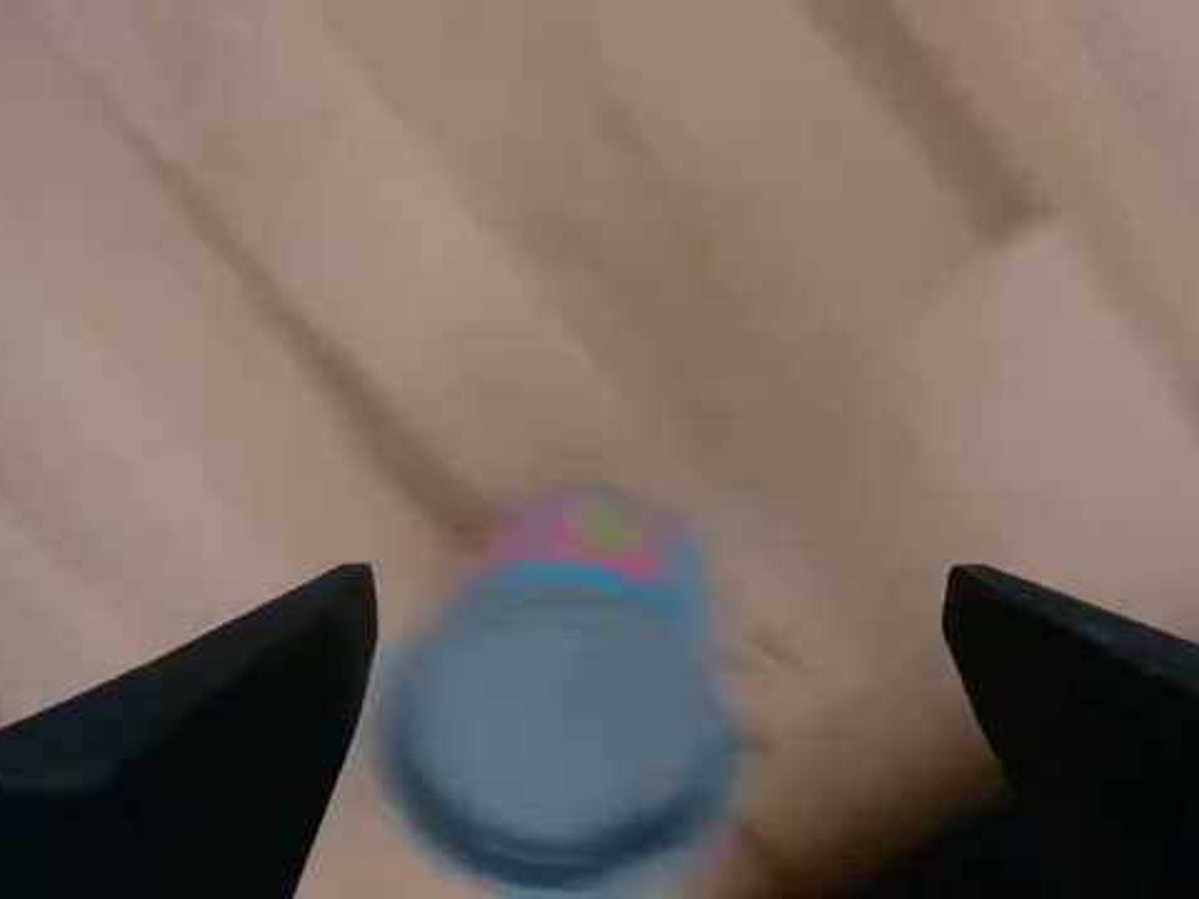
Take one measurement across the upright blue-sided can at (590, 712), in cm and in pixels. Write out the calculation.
True span ≈ 6.2 cm
Endpoints: (453, 599), (718, 819)
Apparent span = √((718 − 453)² + (819 − 599)²) = 344 px
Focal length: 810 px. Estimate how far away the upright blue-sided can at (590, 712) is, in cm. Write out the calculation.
Distance from the camera = focal length × true span / apparent span = 810 × 6.2 / 344 = 14.6 cm
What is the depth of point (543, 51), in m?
0.169
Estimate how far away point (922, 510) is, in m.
0.186
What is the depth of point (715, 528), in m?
0.190
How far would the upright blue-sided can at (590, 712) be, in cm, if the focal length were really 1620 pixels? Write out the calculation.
Distance from the camera = focal length × true span / apparent span = 1620 × 6.2 / 344 = 29.2 cm
